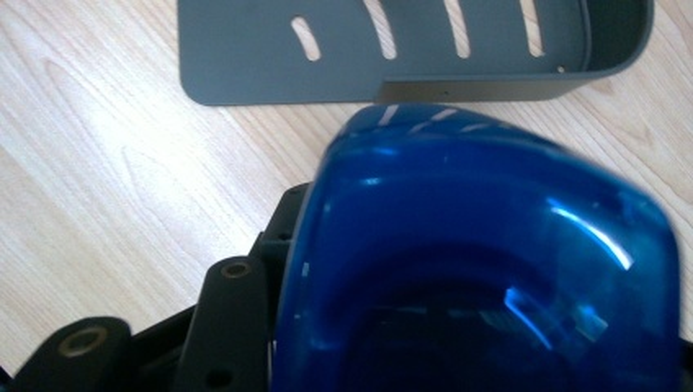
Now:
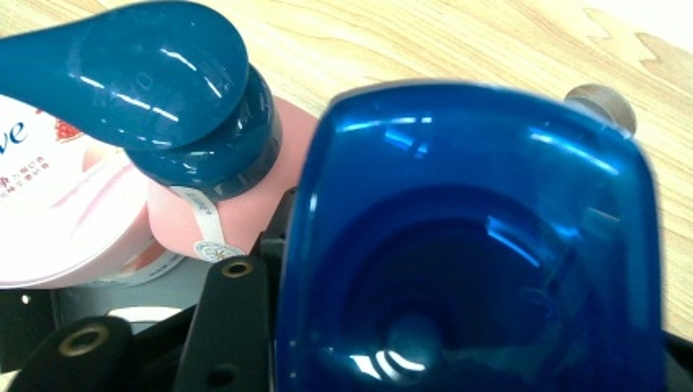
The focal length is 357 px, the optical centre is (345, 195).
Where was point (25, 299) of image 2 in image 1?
out of view
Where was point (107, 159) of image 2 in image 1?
out of view
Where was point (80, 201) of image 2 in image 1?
out of view
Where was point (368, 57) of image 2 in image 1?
out of view
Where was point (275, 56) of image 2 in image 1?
out of view
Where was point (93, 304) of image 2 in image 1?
out of view
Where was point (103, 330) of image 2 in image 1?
on the gripper
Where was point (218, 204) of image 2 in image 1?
out of view
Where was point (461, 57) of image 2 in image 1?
out of view
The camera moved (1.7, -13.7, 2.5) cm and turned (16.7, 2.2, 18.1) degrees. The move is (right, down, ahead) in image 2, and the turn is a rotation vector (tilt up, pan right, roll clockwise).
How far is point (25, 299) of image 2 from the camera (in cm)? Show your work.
Match in image 1: out of view, so can't triangulate
Depth by eye ≈ 17.2 cm
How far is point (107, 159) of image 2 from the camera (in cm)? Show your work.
Match in image 1: out of view, so can't triangulate
Depth by eye ≈ 14.0 cm
